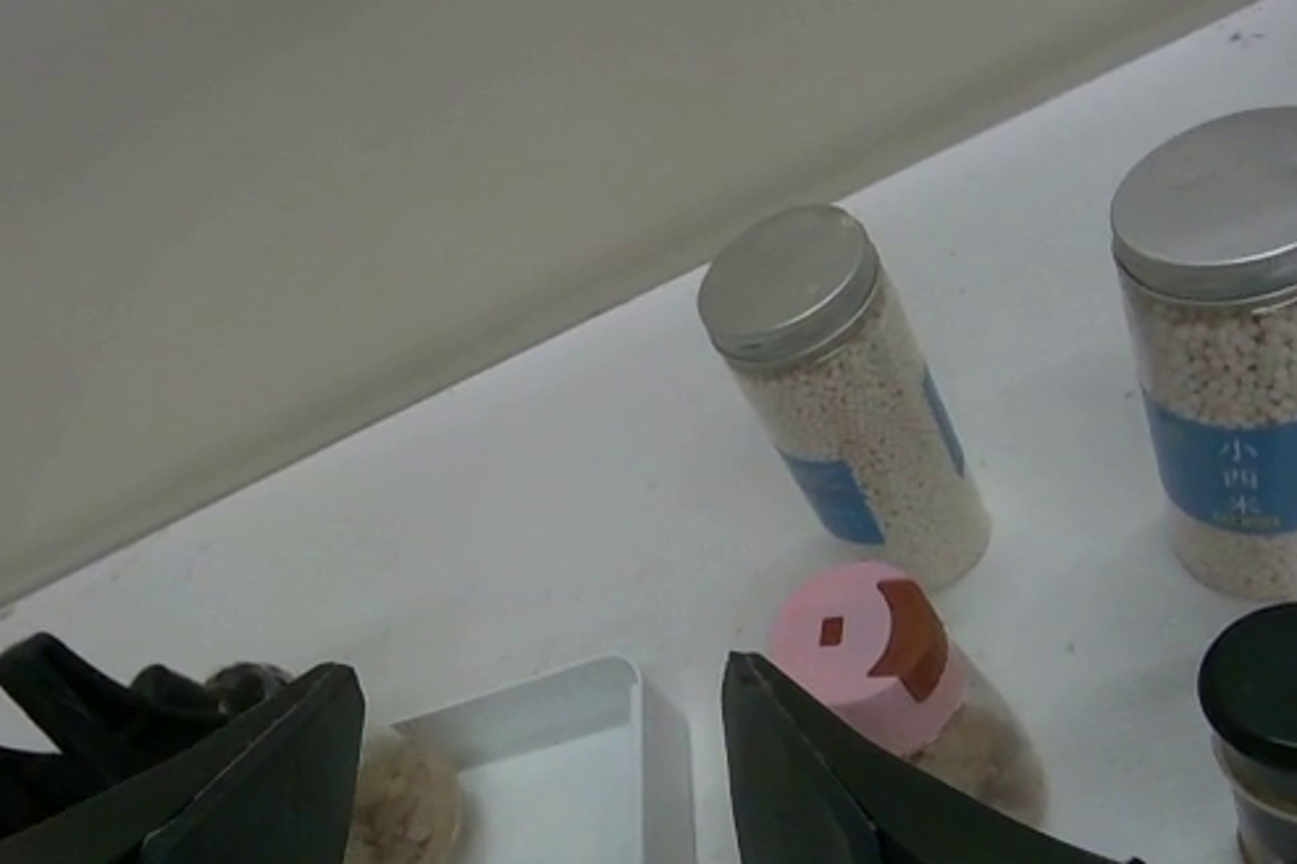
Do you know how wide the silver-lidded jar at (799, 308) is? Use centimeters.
5.6 cm.
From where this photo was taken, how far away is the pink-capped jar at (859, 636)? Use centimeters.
28.2 cm.
